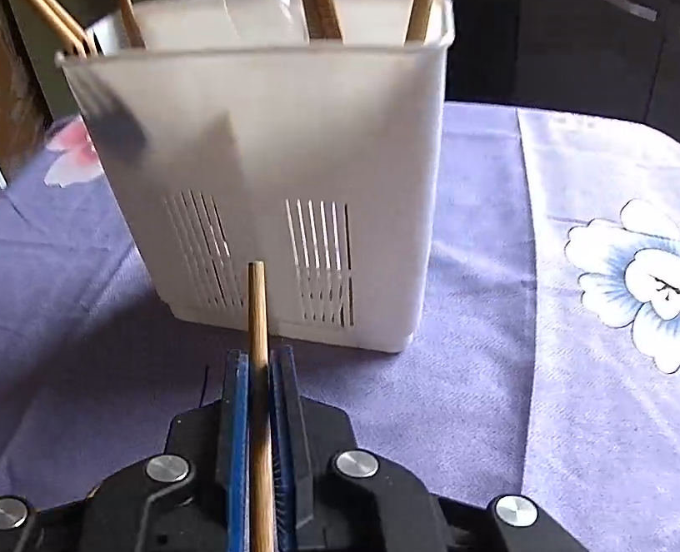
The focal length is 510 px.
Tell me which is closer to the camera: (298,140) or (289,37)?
(298,140)

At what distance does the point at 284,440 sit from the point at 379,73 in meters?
0.11

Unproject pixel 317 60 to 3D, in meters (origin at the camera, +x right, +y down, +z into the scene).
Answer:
(-0.005, -0.064, 0.144)

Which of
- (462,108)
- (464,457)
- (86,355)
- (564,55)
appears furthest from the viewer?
(564,55)

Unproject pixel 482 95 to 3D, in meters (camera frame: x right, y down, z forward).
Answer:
(0.399, -0.474, 1.290)

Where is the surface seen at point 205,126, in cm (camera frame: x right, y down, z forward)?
(-4.7, -5.3, 17.1)

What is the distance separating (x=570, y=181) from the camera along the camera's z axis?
34.7 centimetres

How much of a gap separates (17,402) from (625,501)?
12.42 inches

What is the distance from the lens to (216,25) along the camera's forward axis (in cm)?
19.6

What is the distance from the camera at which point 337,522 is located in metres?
0.07

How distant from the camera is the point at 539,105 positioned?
105.5 centimetres

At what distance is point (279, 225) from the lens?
0.20 meters

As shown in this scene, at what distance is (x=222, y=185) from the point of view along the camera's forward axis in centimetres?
19.2

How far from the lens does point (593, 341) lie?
0.836 ft

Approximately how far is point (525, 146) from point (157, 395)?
1.044 feet

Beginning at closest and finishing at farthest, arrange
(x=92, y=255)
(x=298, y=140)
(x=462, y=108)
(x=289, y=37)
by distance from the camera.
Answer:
(x=298, y=140)
(x=289, y=37)
(x=92, y=255)
(x=462, y=108)

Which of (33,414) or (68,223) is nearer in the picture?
(33,414)

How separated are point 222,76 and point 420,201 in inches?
3.21

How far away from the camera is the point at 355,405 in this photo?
0.24 m

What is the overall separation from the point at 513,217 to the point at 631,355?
12.1 cm

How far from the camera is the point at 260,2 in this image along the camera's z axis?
18.7cm

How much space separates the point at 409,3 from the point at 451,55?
1339 millimetres

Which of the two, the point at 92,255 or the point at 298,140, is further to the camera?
the point at 92,255
